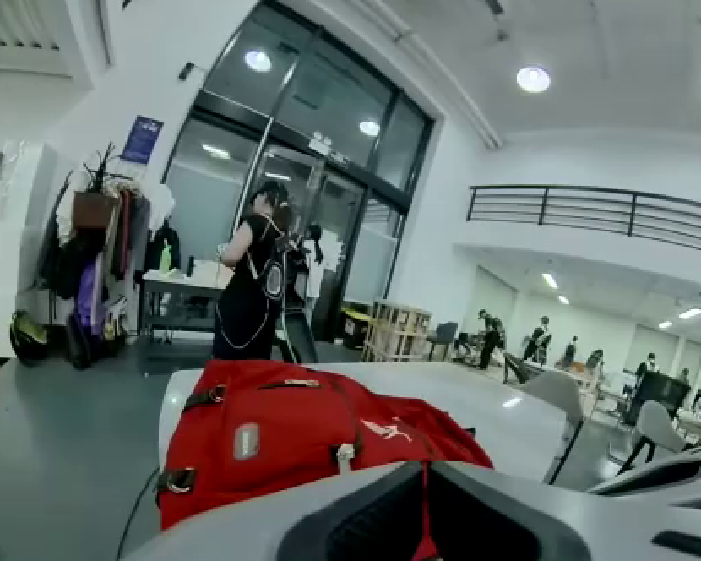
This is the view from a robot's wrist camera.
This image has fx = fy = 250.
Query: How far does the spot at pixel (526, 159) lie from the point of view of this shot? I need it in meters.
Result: Around 4.14 meters.
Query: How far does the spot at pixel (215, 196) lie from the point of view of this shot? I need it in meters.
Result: Around 3.02 meters.
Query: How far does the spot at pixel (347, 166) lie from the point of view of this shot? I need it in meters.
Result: Around 3.79 meters.
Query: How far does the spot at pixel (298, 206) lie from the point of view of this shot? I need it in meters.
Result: Around 3.55 meters.
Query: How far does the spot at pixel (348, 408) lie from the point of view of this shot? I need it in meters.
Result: Around 0.30 meters.
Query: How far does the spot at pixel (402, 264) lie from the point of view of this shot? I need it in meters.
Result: Around 4.32 meters.
